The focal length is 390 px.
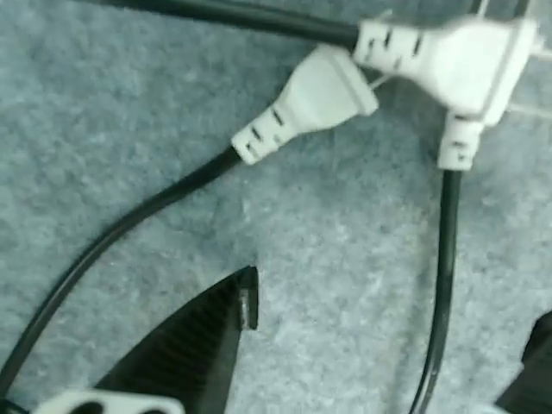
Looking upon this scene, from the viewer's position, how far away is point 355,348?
0.438ft

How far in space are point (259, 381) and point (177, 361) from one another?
55 mm

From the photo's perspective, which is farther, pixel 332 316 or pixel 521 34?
pixel 332 316

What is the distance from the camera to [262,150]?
0.339ft

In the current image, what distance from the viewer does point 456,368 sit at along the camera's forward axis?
13.9 cm

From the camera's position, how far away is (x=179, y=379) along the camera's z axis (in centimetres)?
8.2

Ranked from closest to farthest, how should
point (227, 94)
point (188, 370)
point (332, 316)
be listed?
1. point (188, 370)
2. point (227, 94)
3. point (332, 316)

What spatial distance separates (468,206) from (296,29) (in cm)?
7.6

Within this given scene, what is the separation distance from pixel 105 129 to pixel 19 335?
7.2 cm

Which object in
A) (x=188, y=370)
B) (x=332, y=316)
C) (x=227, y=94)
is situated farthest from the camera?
(x=332, y=316)

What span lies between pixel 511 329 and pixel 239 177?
0.356 feet

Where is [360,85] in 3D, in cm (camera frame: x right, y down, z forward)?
(1.9, -3.0, 9.7)

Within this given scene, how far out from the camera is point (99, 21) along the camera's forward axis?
10.2 centimetres

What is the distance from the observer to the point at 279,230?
0.120 metres

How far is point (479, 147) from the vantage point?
119mm

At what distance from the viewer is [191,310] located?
102mm

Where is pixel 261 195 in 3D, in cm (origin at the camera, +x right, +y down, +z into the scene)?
(-0.7, -0.4, 11.7)

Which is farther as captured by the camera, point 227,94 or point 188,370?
point 227,94

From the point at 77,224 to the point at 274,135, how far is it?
65mm

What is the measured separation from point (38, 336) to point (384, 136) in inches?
4.82

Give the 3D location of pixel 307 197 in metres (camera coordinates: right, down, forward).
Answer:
(0.007, -0.003, 0.119)

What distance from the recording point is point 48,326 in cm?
12.2

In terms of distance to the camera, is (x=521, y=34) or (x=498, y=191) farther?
(x=498, y=191)
